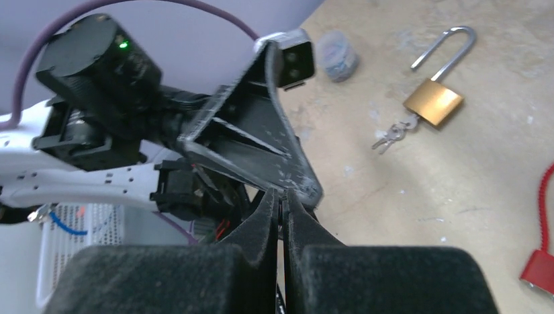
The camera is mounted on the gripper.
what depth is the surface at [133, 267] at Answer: Roughly 3.3 centimeters.
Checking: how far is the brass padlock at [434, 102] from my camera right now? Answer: I'd say 35.5 centimeters.
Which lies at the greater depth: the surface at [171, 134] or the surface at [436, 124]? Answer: It would be the surface at [436, 124].
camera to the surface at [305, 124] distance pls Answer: 50.2 centimeters or so.
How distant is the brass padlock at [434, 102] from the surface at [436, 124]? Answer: They're about 2.9 centimeters apart.
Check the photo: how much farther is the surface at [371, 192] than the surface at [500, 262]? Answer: By about 11.0 centimeters.
